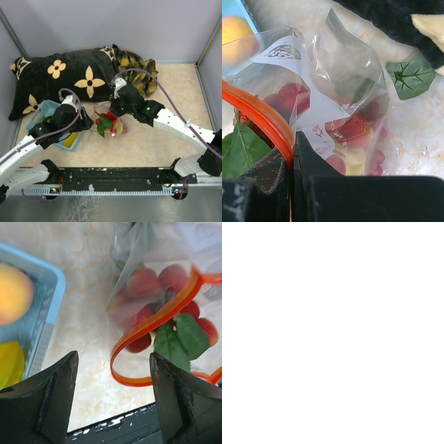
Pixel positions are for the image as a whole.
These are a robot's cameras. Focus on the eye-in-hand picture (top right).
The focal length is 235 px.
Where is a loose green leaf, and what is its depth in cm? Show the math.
Position in the image: (411, 76)
Endpoints: (406, 61), (421, 93)
Size in pixels = √((421 − 406)² + (93 − 61)²) = 35 px
Actual size ≈ 4.9 cm
Depth = focal length × actual size ÷ size in pixels = 235 × 4.9 ÷ 35 = 32.9 cm
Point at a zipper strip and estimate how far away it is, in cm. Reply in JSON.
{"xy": [252, 100], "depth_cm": 11.5}
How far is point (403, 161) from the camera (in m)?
0.321
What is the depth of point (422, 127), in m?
0.318
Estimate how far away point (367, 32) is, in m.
0.347
